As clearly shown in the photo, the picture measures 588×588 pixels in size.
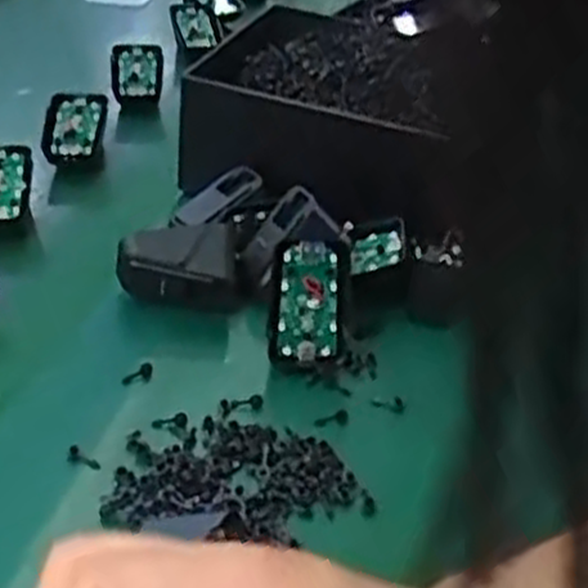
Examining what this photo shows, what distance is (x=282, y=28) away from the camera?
0.731m

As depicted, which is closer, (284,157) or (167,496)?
(167,496)

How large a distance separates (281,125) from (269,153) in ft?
0.072

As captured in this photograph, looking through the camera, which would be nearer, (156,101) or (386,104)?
(386,104)

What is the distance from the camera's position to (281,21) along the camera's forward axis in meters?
0.743

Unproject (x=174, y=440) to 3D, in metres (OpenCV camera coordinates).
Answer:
(-0.059, 0.073, 0.473)

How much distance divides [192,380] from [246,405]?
34 millimetres

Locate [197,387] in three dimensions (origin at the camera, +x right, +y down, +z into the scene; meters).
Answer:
(-0.050, 0.049, 0.494)

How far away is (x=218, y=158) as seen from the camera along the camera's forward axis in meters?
0.652

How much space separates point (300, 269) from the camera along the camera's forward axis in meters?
0.510

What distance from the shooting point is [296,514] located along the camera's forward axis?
430mm

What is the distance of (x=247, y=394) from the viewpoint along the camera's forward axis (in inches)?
19.45

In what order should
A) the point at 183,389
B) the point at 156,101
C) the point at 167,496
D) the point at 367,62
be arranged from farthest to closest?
the point at 156,101
the point at 367,62
the point at 183,389
the point at 167,496

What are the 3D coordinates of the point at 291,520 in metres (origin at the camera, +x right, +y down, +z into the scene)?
(-0.001, 0.102, 0.428)

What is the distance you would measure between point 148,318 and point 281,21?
1.009 feet

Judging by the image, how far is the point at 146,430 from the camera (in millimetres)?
476

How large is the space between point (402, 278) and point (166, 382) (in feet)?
0.513

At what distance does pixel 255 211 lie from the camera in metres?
0.593

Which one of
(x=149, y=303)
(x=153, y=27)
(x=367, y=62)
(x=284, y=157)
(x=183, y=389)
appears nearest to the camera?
(x=183, y=389)

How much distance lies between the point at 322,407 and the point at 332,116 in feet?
0.743

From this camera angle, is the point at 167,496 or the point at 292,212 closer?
the point at 167,496

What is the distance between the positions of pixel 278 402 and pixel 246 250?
4.59 inches

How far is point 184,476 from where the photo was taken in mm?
439
